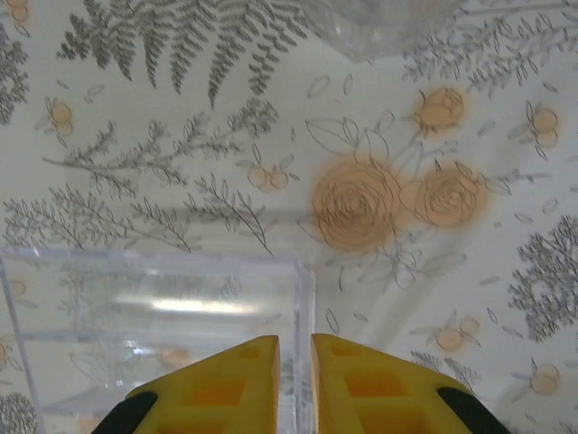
how far pixel column 391, row 118 from pixel column 209, row 30
[centimetres] Round it.
About 9 cm

Distance of pixel column 114, row 202 from the lens? [centimetres] Round it.
About 18 cm

Any idea how far pixel column 262, row 243 is from pixel column 38, row 401? [centimetres] Round it.
About 16 cm

Estimate the camera's range to pixel column 262, row 243. [centimetres] Round it.
About 17 cm

Does the gap between the lens and pixel column 391, row 118 exceed 20 cm? (yes/no)
No

